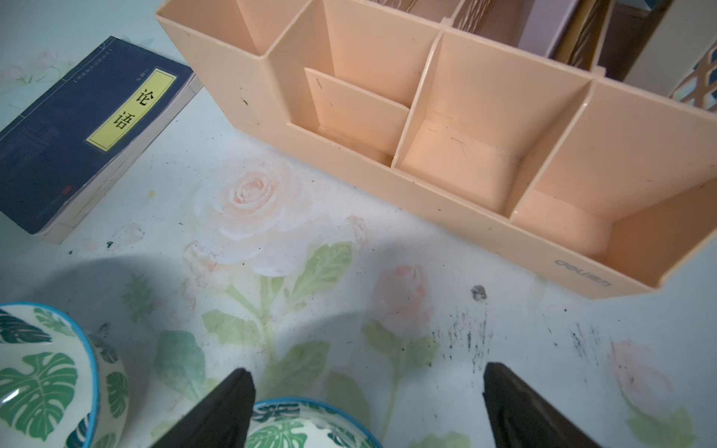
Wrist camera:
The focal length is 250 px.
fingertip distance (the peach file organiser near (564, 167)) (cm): 18.5
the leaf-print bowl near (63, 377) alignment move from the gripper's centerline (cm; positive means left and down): 18.7, 5.8
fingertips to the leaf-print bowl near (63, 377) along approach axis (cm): 3.8
